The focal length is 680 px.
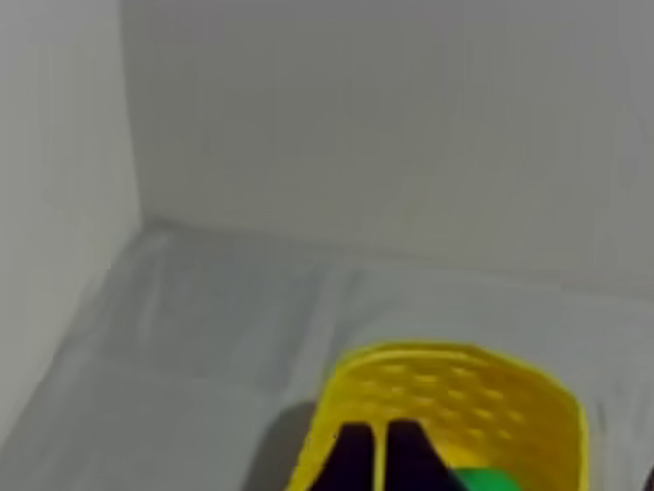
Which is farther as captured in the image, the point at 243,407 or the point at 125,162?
the point at 125,162

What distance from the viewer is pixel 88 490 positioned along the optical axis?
0.514 m

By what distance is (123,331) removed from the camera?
0.660 metres

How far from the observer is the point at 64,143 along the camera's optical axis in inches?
24.03

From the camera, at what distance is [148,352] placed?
0.637 meters

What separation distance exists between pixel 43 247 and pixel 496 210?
0.461 m

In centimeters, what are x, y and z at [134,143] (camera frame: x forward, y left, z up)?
(75.5, 22.1, 11.7)

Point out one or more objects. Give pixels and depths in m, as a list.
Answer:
- basket [465,410]: 0.526 m

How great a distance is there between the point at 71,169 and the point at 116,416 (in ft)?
0.785

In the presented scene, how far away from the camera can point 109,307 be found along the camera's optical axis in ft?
2.248

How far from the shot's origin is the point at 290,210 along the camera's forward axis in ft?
2.507

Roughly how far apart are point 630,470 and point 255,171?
1.615 feet

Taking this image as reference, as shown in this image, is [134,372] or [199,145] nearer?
[134,372]

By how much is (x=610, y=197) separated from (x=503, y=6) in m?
0.234

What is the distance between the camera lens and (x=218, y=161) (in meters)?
0.750

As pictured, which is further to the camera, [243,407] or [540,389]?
[243,407]

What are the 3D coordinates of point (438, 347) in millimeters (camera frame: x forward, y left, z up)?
(503, -83, -76)

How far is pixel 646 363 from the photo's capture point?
63.5 cm
